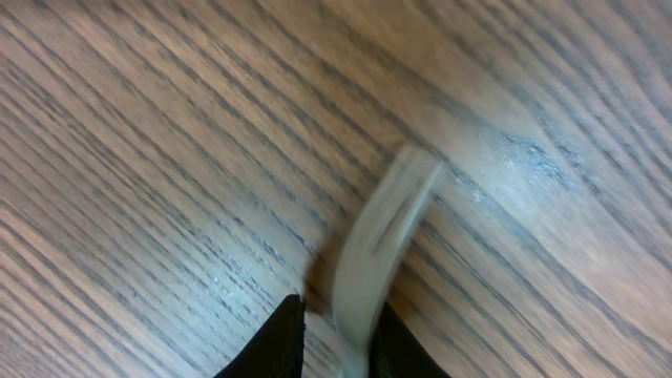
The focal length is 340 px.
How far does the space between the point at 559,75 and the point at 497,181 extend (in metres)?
0.03

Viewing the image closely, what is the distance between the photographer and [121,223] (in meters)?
0.10

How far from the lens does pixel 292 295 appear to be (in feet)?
0.30

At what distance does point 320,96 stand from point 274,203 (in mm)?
32

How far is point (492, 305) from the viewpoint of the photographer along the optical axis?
9.5cm

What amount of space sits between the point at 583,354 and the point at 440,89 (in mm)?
84

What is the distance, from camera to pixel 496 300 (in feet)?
0.31

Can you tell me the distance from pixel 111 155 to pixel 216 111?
3.6 centimetres

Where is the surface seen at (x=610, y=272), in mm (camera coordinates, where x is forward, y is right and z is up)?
(89, 72, -22)

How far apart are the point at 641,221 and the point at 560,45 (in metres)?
0.05

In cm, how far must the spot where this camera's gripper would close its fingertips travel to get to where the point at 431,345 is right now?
3.1

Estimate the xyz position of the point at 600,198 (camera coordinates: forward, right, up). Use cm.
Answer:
(8.5, 6.6, -0.2)

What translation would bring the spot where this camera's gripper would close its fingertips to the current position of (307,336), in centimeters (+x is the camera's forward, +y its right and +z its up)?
(0.9, -0.8, -1.1)

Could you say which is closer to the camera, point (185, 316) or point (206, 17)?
point (206, 17)

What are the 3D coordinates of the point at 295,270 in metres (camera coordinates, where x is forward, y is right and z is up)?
(0.100, -0.012, -0.023)

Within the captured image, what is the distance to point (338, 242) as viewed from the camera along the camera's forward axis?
0.10 metres

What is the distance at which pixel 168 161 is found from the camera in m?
0.10

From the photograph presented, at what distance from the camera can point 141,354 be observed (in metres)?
0.11

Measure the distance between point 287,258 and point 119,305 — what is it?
6.0 centimetres

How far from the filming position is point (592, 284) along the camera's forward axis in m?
0.09

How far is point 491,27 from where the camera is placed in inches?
3.14

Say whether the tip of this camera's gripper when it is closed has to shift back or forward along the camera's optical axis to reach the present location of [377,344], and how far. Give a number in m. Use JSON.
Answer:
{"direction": "back", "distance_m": 0.020}

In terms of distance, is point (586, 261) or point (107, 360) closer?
point (586, 261)

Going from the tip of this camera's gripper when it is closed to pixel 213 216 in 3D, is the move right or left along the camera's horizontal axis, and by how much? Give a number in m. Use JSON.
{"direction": "left", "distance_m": 0.035}
